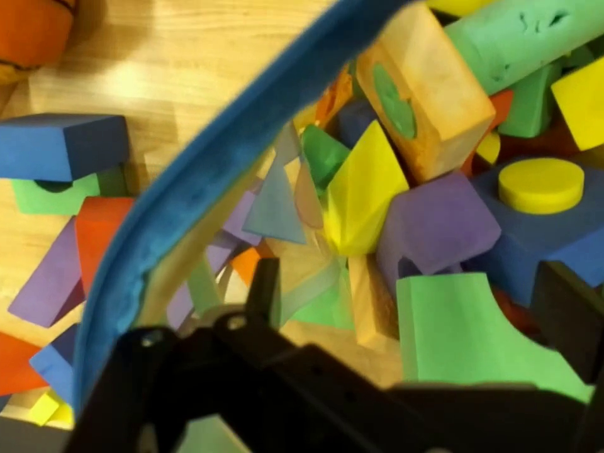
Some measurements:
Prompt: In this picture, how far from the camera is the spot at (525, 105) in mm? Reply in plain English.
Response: Its depth is about 236 mm.

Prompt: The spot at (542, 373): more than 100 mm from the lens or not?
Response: yes

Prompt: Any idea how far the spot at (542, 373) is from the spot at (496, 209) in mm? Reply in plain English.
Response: The distance is about 78 mm.

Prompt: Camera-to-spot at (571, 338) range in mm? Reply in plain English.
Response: Depth: 133 mm.

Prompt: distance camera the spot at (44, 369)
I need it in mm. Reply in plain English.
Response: About 428 mm.

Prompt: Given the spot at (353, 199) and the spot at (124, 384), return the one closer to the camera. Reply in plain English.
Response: That would be the spot at (124, 384).

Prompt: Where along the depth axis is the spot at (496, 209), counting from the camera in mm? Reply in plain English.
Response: 220 mm, roughly.

